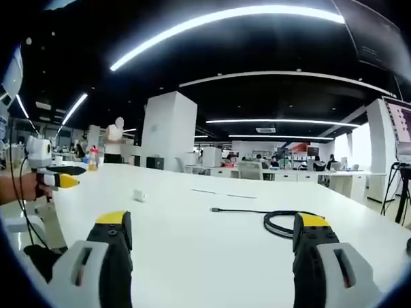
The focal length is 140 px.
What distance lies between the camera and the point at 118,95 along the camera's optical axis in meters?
3.572

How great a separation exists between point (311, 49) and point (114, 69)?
12.542ft

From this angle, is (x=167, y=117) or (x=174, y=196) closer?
(x=174, y=196)

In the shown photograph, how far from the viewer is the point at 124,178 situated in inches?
30.68

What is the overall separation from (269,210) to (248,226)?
5.74 inches

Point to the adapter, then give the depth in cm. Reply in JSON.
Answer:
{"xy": [139, 196], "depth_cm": 41.3}

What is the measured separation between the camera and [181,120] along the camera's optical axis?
11.986ft

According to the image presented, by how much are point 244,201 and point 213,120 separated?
5228 mm

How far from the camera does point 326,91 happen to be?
243.6 cm

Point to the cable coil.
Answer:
[280, 224]

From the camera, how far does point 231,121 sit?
5.332 m

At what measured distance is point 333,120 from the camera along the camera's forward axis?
11.993ft

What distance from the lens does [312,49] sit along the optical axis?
4.794 ft

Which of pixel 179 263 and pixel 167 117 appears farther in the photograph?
pixel 167 117

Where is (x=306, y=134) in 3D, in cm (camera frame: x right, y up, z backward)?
(441.1, 86.5, -511.8)

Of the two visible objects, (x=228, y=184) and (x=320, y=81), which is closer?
(x=228, y=184)

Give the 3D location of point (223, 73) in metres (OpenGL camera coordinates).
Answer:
(0.374, 1.739, -2.743)

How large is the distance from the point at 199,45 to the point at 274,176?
8.843ft

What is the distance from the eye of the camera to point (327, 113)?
3.423m
